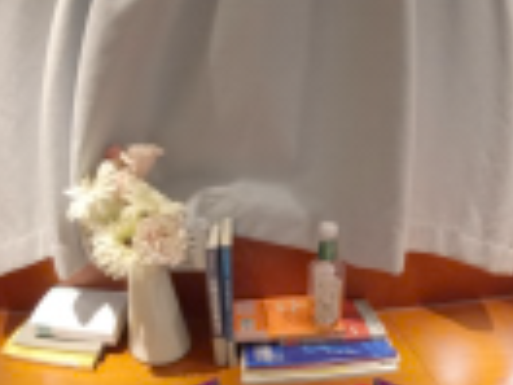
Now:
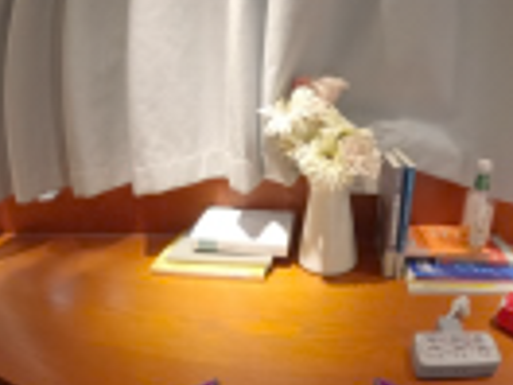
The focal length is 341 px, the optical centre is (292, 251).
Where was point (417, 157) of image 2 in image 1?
[253, 225]
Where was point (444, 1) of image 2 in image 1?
[291, 35]
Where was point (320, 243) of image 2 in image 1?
[142, 331]
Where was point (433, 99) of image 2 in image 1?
[273, 154]
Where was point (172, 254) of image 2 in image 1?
[20, 338]
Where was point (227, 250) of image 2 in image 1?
[61, 337]
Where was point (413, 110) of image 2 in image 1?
[251, 170]
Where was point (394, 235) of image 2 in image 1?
[218, 321]
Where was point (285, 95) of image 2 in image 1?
[91, 171]
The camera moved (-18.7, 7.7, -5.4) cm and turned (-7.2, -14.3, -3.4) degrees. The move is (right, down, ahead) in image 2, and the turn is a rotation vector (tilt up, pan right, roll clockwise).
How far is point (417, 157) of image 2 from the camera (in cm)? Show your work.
Same point in image 1: (253, 225)
Lens distortion: too large to triangulate
Depth by eye ≈ 73.0 cm
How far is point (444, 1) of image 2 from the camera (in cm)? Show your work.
Same point in image 1: (291, 35)
Lens distortion: too large to triangulate
Depth by eye ≈ 55.2 cm
